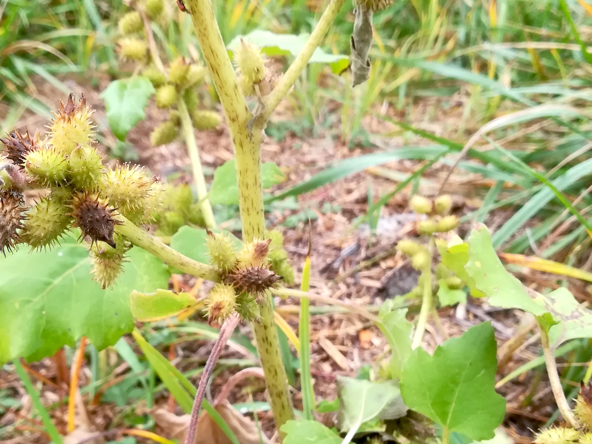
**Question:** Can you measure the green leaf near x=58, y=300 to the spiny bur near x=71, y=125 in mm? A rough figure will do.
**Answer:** 141 mm

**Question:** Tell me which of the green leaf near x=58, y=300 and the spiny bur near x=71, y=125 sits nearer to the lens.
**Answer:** the spiny bur

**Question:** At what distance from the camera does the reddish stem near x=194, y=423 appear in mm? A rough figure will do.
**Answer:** 278 mm

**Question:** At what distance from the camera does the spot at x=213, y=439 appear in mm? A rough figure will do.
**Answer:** 426 mm

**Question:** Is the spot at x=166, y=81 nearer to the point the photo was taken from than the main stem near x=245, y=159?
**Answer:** no

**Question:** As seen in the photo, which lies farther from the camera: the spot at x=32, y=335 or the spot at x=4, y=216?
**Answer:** the spot at x=32, y=335

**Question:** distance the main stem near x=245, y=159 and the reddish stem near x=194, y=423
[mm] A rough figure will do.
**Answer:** 109 mm

